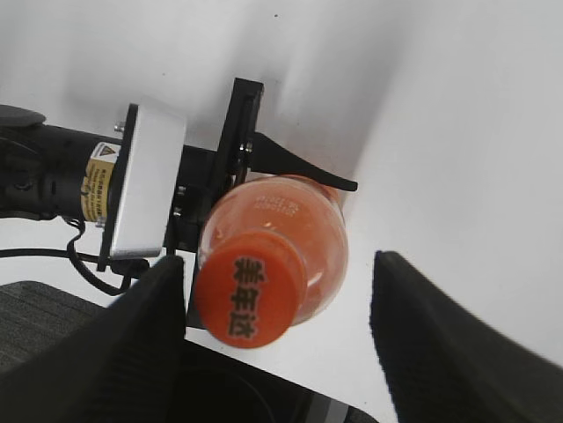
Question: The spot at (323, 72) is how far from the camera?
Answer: 0.340 m

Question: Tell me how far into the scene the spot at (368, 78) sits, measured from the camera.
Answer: 0.335 m

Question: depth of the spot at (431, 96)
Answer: 0.330 m

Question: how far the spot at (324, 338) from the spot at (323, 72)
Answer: 0.217 m

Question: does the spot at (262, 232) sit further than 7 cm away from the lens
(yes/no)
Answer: yes

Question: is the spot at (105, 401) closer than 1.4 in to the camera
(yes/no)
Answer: no

